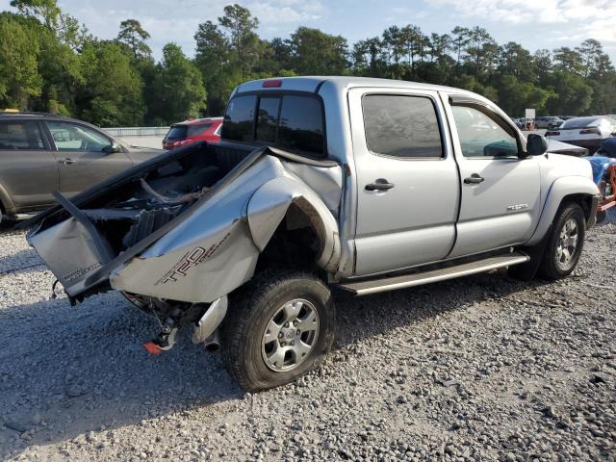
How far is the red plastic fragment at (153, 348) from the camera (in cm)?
312.7
